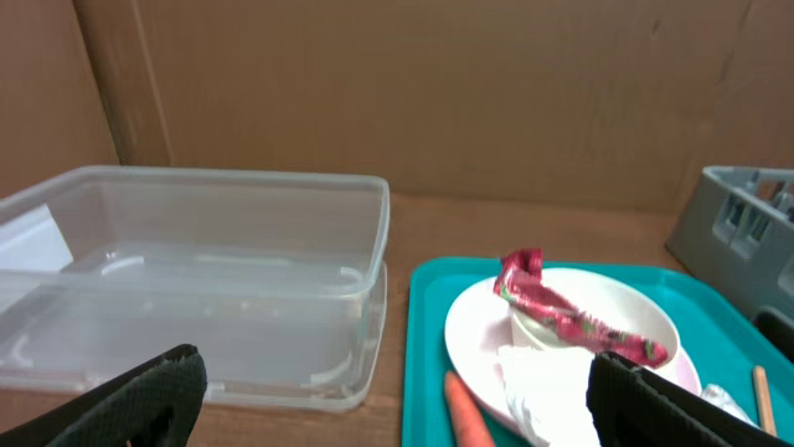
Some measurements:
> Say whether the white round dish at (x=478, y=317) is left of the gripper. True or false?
false
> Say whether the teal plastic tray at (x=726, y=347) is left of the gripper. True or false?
false
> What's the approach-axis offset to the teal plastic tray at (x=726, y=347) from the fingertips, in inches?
7.7
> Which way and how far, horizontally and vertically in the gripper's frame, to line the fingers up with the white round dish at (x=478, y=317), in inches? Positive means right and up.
[2.8, -6.3]
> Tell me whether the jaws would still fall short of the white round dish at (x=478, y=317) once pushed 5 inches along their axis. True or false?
true
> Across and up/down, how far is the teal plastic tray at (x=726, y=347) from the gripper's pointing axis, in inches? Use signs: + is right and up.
[11.2, -6.9]
